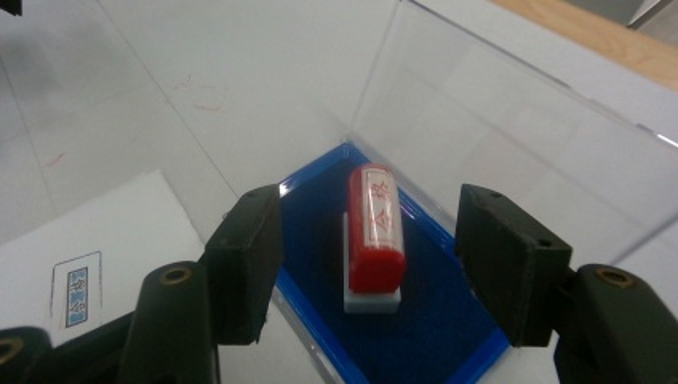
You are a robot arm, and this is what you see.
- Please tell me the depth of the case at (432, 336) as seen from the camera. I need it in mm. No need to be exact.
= 147
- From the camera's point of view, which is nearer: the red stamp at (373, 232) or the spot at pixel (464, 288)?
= red stamp at (373, 232)
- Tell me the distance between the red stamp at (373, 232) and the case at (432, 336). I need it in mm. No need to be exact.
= 58
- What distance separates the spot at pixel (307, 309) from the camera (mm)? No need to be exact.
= 154
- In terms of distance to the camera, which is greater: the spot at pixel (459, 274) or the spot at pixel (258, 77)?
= spot at pixel (258, 77)
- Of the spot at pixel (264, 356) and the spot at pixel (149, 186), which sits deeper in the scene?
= spot at pixel (149, 186)
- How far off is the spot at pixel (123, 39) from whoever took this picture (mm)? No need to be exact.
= 302
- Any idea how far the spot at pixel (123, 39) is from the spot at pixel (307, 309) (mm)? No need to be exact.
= 296
